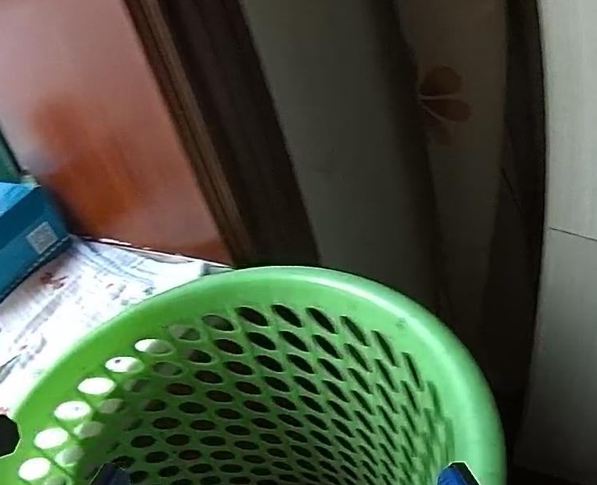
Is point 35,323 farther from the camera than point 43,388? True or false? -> true
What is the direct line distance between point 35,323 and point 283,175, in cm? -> 27.5 cm
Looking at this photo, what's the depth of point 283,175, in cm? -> 41.4 cm
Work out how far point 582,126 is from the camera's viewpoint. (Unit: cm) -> 38.2 cm
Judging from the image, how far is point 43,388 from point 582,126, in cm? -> 46.5 cm
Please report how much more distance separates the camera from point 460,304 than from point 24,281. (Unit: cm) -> 22.6 cm
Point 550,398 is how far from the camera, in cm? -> 59.5 cm
